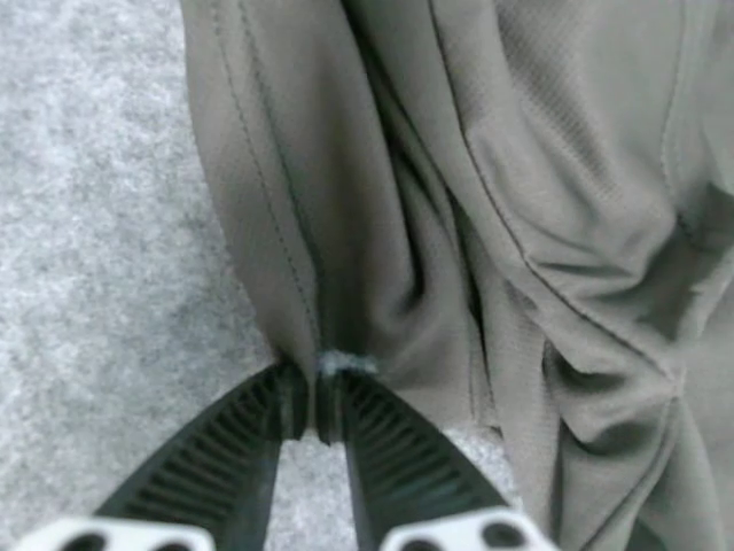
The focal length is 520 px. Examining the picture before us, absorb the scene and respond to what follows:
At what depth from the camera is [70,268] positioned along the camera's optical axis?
121 mm

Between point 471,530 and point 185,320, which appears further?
point 185,320

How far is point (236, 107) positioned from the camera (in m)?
0.119

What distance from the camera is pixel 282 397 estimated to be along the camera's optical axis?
111 millimetres

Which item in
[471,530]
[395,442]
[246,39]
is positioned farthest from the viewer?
[246,39]

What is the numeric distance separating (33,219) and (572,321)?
12.7 centimetres

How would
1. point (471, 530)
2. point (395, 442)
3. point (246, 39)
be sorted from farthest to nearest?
point (246, 39) → point (395, 442) → point (471, 530)

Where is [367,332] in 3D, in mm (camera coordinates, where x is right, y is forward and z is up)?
(2, 128, -16)

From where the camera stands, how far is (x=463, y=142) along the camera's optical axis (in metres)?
0.115

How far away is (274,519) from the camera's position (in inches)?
4.94

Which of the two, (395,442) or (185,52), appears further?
(185,52)

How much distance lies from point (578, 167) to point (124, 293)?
0.109 metres

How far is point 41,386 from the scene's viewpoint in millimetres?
119

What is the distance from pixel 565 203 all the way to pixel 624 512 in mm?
74

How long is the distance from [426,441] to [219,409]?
0.131ft

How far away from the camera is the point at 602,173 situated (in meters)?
0.120

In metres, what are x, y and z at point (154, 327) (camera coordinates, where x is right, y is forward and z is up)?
(-0.049, 0.123, -0.014)

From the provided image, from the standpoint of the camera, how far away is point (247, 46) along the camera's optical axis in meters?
0.118

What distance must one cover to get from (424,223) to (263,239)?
39mm

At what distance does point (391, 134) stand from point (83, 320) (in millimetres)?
84

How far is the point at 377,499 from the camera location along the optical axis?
3.31 inches

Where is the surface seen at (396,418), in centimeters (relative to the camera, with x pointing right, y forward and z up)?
(0.7, 10.1, -2.9)
